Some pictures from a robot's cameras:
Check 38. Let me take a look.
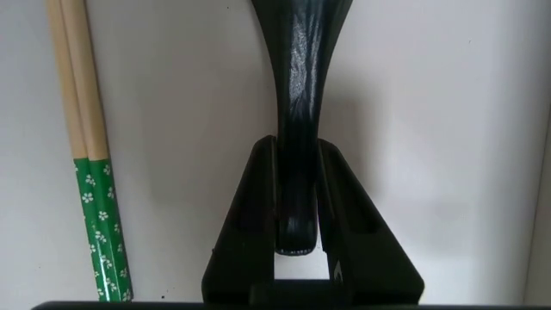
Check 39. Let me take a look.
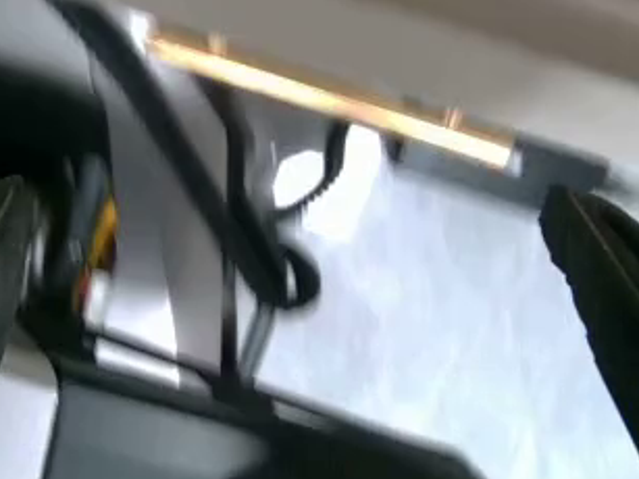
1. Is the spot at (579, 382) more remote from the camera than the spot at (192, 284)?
Yes
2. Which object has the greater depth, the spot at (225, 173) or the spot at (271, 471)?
spot at (225, 173)
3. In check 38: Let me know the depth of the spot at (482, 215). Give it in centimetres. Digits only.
15.1
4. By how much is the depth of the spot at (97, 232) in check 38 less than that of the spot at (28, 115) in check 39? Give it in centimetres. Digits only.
32.5
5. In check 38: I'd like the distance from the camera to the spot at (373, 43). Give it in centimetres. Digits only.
12.7
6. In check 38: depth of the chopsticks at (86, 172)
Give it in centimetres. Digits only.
12.9
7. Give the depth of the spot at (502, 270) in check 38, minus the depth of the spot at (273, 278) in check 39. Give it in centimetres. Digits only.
-36.2
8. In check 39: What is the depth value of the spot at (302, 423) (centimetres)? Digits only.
31.7
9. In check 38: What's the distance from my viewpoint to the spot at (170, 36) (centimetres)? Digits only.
12.8
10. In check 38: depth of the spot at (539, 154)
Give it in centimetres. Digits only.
14.2
